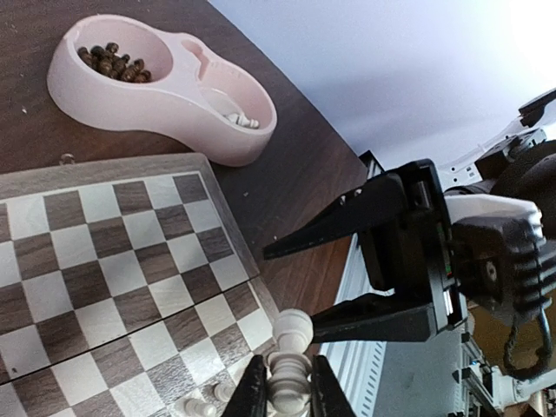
<question>Find the depth of point (212, 257).</question>
<answer>Close to 25.4 cm.</answer>
<question>Compared with point (416, 314), is point (127, 363) farther from the camera?</question>
<answer>Yes.</answer>
<question>Can you tell how far point (113, 310) is from the camera?</question>
<answer>It's about 17.5 cm away.</answer>
<question>What distance separates point (385, 137) from the camera?</question>
<answer>Roughly 67.6 cm from the viewpoint.</answer>
<question>Which object, point (296, 294) or point (273, 38), has more distance to the camera?</question>
<answer>It's point (273, 38).</answer>
